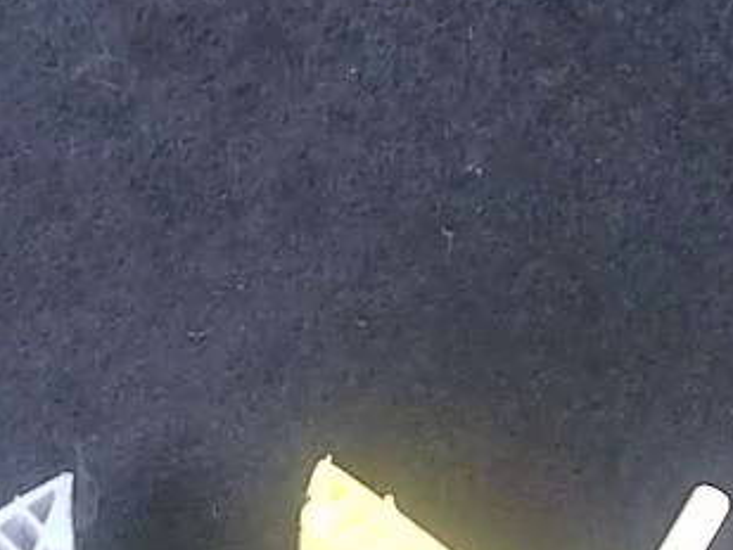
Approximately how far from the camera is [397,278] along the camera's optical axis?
15.5cm

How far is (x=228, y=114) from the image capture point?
14.6cm

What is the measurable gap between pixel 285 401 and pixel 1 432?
39mm

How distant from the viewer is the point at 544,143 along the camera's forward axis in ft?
0.54

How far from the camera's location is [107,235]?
14.0 cm

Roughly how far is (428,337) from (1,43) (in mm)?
71

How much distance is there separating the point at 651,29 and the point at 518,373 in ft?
0.18

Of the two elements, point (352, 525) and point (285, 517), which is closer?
point (352, 525)

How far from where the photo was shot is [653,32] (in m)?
0.17

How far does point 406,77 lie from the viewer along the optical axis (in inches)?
6.13

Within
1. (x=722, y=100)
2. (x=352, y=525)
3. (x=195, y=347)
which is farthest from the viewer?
(x=722, y=100)

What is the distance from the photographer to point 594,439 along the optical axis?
167 millimetres

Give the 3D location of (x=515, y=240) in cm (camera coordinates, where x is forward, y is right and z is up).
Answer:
(16.2, 2.1, 0.5)

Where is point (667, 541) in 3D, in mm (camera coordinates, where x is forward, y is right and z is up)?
(171, 45, -41)

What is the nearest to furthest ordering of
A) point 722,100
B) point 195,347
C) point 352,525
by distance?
point 352,525 → point 195,347 → point 722,100

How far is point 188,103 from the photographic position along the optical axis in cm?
14.4

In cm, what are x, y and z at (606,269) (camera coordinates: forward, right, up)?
(16.7, 3.5, 0.1)

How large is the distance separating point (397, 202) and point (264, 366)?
3.0 centimetres

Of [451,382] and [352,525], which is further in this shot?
[451,382]

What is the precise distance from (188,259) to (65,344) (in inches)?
0.79

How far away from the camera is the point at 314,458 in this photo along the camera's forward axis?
151mm
